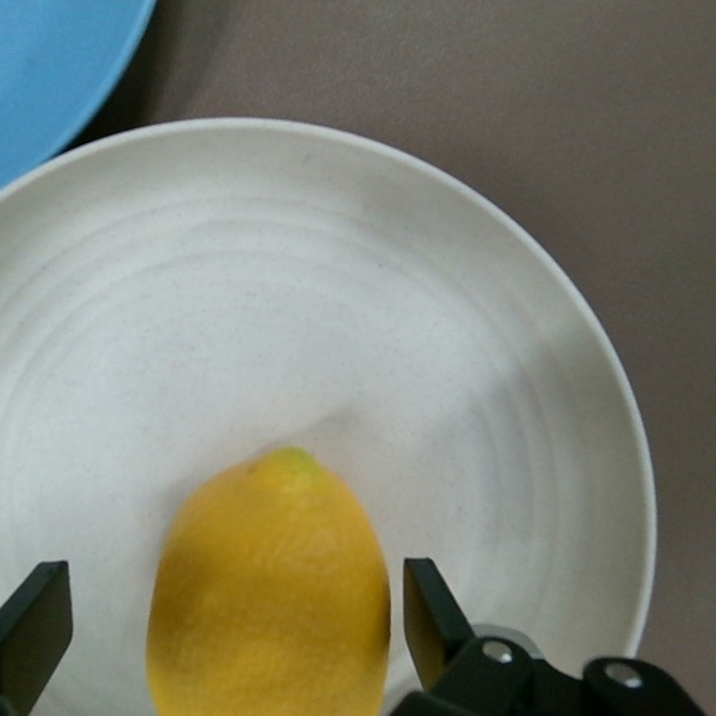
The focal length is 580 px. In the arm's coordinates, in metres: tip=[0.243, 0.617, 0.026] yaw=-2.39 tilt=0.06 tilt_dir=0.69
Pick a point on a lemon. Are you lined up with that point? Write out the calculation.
Lemon: at (269, 585)
Spot straight below the gripper: (237, 570)
Offset right in the image ~ 0.012 m
Offset up in the image ~ 0.016 m (as if seen from straight overhead; perspective puts the point's pixel below the landing spot)
Image right, in the arm's axes = (cos(yaw), sin(yaw)) = (cos(-2.39), sin(-2.39)) = (-0.731, -0.683)
Image up, in the arm's axes = (-sin(yaw), cos(yaw)) = (0.683, -0.731)
Move = offset right * image right + offset up * image up = 0.012 * (-0.731, -0.683) + 0.016 * (0.683, -0.731) = (0.002, -0.020) m
New position = tip + move = (0.243, 0.617) + (0.002, -0.020) = (0.245, 0.597) m
Distance to move = sqrt(0.002**2 + (-0.020)**2) = 0.02010 m
Lined up (within 0.02 m)? 0.02010 >= 0.02, so no
